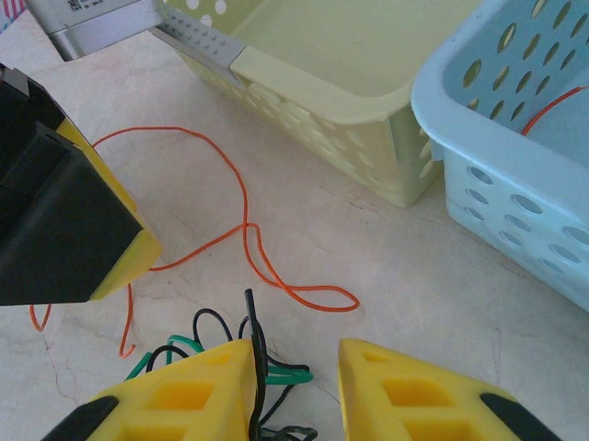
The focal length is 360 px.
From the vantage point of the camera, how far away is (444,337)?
0.143m

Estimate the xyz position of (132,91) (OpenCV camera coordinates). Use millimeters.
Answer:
(-127, -105, 289)

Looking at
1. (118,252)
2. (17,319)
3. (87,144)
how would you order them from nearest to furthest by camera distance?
(118,252)
(87,144)
(17,319)

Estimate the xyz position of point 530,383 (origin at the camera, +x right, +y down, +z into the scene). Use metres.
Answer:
(0.085, 0.058, 0.127)

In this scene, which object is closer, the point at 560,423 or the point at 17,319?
the point at 560,423

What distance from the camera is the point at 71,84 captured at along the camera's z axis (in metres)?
0.328

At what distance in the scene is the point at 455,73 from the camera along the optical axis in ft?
0.312

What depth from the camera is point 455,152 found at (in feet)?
0.271

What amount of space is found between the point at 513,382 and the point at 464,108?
0.104 m

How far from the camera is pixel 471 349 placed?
0.138 m

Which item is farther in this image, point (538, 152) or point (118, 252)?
point (118, 252)

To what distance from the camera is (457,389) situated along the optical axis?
0.065 meters

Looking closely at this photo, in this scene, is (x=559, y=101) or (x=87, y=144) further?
(x=87, y=144)

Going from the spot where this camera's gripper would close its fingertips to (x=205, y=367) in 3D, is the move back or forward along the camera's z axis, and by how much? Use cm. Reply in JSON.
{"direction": "back", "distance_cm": 1.7}

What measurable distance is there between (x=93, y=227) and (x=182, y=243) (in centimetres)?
8.4

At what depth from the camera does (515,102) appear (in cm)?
13.4

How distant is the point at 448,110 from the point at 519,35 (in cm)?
4.6

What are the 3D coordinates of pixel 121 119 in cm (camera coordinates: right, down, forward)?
(-13.0, -7.9, 27.9)

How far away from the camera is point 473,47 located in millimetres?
94

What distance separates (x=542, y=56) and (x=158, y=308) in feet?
0.671

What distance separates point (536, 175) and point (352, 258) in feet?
0.334

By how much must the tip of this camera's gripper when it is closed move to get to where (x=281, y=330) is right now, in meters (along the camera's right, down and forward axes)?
(-0.006, 0.015, 0.075)

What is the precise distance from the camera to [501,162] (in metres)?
0.077

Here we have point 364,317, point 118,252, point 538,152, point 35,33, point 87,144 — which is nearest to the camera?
point 538,152

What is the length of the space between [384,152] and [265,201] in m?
0.090

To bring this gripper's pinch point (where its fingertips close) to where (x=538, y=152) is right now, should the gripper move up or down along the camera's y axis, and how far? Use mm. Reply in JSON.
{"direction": "up", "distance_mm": 49}

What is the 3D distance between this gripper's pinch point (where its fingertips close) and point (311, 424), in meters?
0.073
